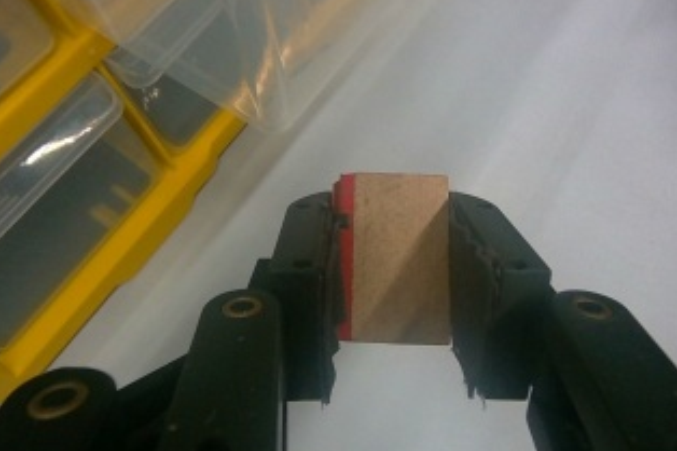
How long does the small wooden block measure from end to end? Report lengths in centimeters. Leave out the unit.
3.2
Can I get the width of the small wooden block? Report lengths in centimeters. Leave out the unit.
1.8
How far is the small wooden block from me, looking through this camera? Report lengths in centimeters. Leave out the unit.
8.9
